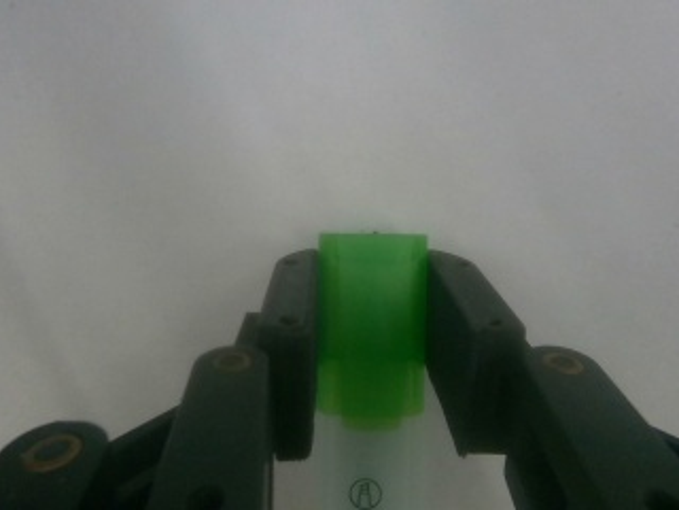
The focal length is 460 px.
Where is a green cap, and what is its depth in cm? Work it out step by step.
Location: (372, 273)
Edges: (370, 428), (374, 235)
Apparent size = √((374 - 370)² + (428 - 235)²) = 193 px
Physical size ≈ 3.9 cm
Depth = focal length × physical size / apparent size = 460 × 3.9 / 193 = 9.3 cm
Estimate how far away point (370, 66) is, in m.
0.117
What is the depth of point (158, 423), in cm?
6.8
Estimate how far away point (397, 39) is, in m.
0.117
